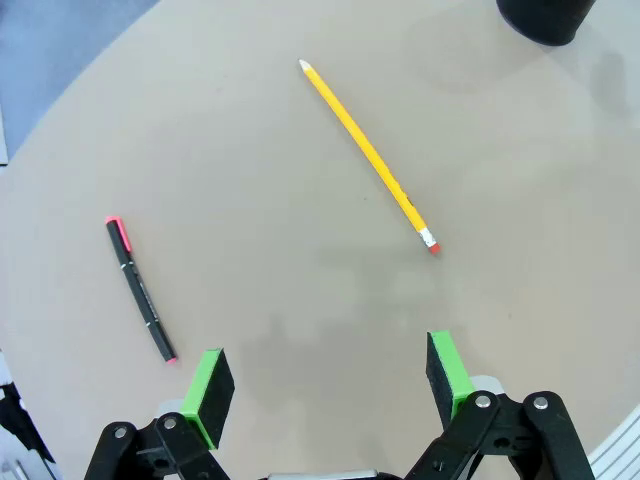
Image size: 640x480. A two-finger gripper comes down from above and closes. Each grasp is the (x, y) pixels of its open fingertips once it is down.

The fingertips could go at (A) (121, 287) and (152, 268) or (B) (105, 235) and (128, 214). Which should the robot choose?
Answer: A

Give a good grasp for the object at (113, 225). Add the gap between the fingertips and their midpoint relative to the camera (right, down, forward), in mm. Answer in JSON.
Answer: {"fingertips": [[128, 296], [153, 279]], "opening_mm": 31, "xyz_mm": [-149, 34, 273]}

